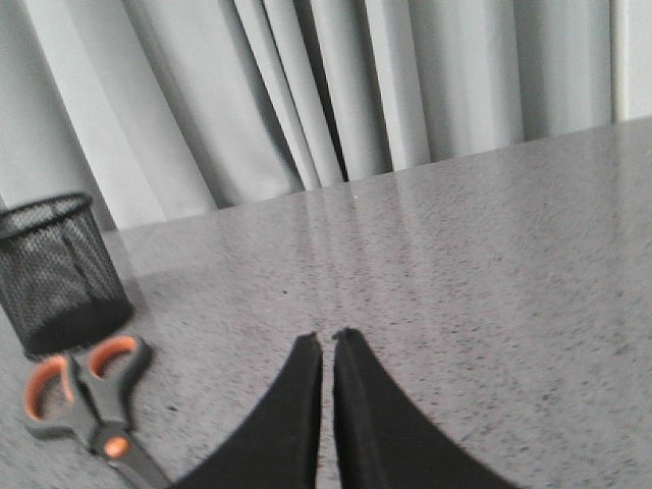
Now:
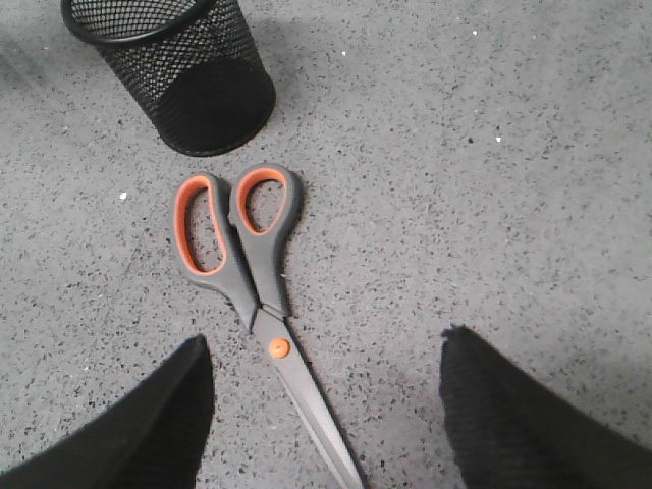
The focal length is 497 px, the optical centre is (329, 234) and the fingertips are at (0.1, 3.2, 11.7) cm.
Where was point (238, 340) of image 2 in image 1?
[77, 466]
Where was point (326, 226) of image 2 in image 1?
[170, 365]
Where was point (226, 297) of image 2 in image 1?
[68, 430]
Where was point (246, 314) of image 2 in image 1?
[86, 434]
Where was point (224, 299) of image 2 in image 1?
[66, 439]
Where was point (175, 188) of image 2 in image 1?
[31, 372]
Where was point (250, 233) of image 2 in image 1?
[96, 379]
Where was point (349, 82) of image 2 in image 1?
[195, 289]
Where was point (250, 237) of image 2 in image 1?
[96, 382]
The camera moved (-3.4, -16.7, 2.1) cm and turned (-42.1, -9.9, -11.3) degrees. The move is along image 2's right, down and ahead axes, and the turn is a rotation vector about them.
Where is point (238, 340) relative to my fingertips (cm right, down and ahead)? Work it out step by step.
Same point in image 1: (77, 466)
Lens distortion: small
Corrected for the turn = (77, 466) rotated by (42.1, 9.9, 11.3) degrees = (183, 39)
Disparity in y = 39 - 340 = -301 px
Pixels from centre = 39 - 234 = -195 px
Depth = (focal length * move down - pixels from centre * move ahead) / disparity = (497 * (-16.7) - (-195) * 2.1) / (-301) = (-8299.9 - (-409.5)) / (-301) = -7890.4 / (-301) = 26.2 cm
Right of the camera = (x - centre x) * depth / focal length = (238 - 329) * 26.2 / 497 = -4.8 cm
Down from the camera = (y - centre y) * depth / focal length = (340 - 234) * 26.2 / 497 = 5.6 cm
Offset = (right, down, depth) - fingertips = (-4.8, 5.6, 26.2) - (0.1, 3.2, 11.7) = (-4.9, 2.4, 14.5) cm
Between the fingers? no
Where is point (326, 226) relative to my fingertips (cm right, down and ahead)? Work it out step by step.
Same point in image 1: (170, 365)
Lens distortion: small
Corrected for the turn = (170, 365) rotated by (42.1, 9.9, 11.3) degrees = (268, -48)
Disparity in y = -48 - 226 = -274 px
Pixels from centre = -48 - 234 = -282 px
Depth = (focal length * move down - pixels from centre * move ahead) / disparity = (497 * (-16.7) - (-282) * 2.1) / (-274) = (-8299.9 - (-592.2)) / (-274) = -7707.7 / (-274) = 28.1 cm
Right of the camera = (x - centre x) * depth / focal length = (326 - 329) * 28.1 / 497 = -0.2 cm
Down from the camera = (y - centre y) * depth / focal length = (226 - 234) * 28.1 / 497 = -0.5 cm
Offset = (right, down, depth) - fingertips = (-0.2, -0.5, 28.1) - (0.1, 3.2, 11.7) = (-0.3, -3.7, 16.4) cm
Between the fingers? no
